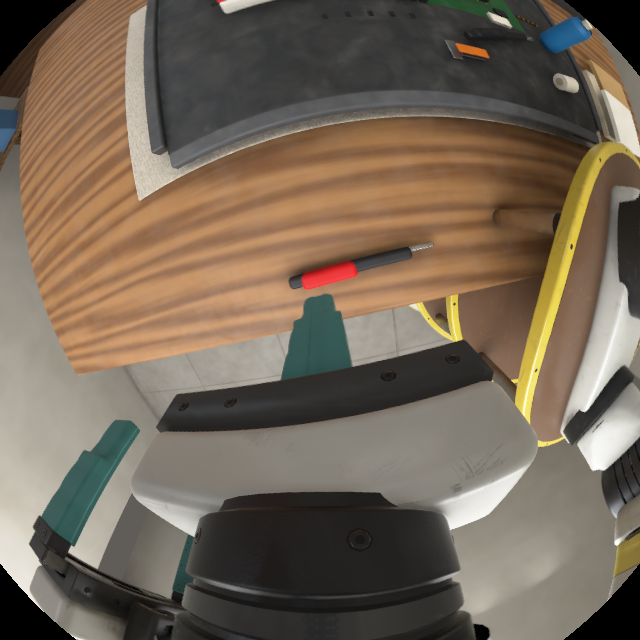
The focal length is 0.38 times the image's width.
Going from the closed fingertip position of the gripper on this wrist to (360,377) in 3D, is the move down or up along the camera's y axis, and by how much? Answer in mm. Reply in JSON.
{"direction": "down", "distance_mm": 25}

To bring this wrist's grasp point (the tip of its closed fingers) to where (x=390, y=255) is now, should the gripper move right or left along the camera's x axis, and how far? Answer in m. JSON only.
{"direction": "right", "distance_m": 0.095}

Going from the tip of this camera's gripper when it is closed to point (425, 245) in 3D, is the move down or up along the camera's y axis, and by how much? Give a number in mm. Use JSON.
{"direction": "up", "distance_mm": 98}

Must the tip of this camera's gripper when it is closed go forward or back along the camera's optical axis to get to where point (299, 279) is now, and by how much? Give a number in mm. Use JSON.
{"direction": "forward", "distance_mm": 144}

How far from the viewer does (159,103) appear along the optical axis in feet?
0.625

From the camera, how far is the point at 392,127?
0.255 m

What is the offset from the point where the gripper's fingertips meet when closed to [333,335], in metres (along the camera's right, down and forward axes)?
(0.006, 0.015, -0.067)

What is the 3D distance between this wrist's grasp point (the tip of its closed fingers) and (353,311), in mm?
189

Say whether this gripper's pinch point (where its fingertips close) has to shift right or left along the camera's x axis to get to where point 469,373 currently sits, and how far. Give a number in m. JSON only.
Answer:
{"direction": "right", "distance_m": 0.040}

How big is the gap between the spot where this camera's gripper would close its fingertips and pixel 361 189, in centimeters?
21.1

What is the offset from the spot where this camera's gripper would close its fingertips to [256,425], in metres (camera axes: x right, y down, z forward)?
(-0.019, 0.037, -0.124)

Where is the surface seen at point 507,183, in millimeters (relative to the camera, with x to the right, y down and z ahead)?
(312, -227, 272)

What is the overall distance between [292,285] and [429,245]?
20.4 cm

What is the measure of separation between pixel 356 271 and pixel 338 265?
0.026 m

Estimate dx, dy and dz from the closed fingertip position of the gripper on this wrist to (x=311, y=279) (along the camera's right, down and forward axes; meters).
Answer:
(-0.013, -0.047, 0.141)

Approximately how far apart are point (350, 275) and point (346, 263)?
0.68 inches

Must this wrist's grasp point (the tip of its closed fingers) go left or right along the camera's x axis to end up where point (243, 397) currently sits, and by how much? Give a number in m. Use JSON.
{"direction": "left", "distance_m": 0.026}

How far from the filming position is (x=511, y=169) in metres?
0.260

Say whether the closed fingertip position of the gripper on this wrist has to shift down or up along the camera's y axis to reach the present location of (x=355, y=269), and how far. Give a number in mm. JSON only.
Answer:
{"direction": "up", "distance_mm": 61}

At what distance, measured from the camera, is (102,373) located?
113.1 centimetres
